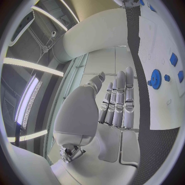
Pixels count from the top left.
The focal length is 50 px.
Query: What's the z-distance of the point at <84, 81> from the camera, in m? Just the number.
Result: 1.32
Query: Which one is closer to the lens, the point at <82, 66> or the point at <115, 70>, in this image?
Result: point at <115, 70>
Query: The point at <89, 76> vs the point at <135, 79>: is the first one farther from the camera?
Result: yes
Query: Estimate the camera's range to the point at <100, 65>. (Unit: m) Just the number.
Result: 1.35
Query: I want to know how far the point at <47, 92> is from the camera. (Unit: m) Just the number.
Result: 1.32
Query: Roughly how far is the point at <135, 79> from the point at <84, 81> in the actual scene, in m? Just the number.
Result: 1.24
